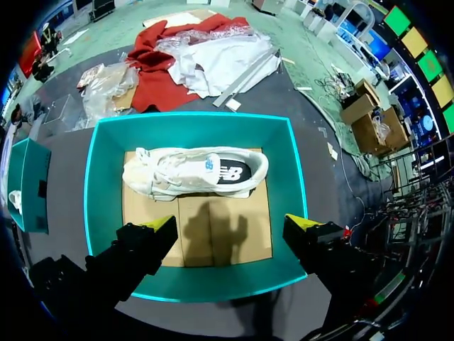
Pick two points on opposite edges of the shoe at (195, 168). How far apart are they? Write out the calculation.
Physical size ≈ 7.6 cm
Endpoints: (195, 147), (195, 192)
Size in the image = 192 − 147 = 45 px
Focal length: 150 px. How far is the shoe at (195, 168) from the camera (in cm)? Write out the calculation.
Depth = focal length × physical size / size in the image = 150 × 7.6 / 45 = 25.3 cm
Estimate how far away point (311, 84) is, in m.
1.757
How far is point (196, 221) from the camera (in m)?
0.304
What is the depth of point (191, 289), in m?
0.178
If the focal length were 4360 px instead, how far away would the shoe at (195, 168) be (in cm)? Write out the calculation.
Depth = focal length × physical size / size in the image = 4360 × 7.6 / 45 = 736.4 cm
